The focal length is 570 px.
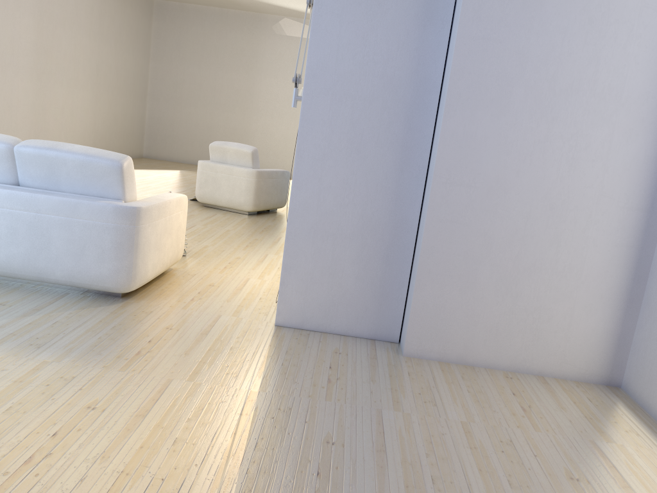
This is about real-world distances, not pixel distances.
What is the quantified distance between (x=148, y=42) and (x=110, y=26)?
203 centimetres

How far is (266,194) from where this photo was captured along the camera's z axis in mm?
7185

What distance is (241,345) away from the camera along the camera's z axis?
2.91 metres

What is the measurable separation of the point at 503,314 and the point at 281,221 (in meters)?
4.33

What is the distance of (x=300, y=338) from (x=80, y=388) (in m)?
1.20

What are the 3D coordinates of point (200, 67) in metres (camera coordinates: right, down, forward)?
(-2.95, -4.14, 13.13)

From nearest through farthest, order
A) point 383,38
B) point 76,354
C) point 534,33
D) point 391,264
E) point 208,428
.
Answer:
point 208,428 → point 76,354 → point 534,33 → point 383,38 → point 391,264

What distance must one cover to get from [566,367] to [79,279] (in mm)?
2750

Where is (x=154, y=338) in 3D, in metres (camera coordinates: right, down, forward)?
(-0.87, 0.46, 2.84)

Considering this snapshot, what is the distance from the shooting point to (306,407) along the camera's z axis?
7.68 feet

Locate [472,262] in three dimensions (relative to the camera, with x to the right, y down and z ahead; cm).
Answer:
(75, 8, 295)

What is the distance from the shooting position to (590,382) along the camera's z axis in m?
3.04

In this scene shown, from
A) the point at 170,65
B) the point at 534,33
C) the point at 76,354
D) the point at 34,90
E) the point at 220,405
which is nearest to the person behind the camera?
the point at 220,405

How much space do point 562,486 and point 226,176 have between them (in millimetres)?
5681

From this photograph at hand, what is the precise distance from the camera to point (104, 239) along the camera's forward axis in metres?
3.21

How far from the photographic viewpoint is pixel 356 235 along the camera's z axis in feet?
10.3

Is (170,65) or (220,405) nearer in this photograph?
(220,405)

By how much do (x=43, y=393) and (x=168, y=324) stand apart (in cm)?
92

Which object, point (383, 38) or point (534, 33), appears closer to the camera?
point (534, 33)

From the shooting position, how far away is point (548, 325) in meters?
2.99

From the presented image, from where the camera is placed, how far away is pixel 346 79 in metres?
2.99

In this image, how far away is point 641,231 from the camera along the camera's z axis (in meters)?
2.87

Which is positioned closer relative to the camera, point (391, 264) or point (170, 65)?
point (391, 264)
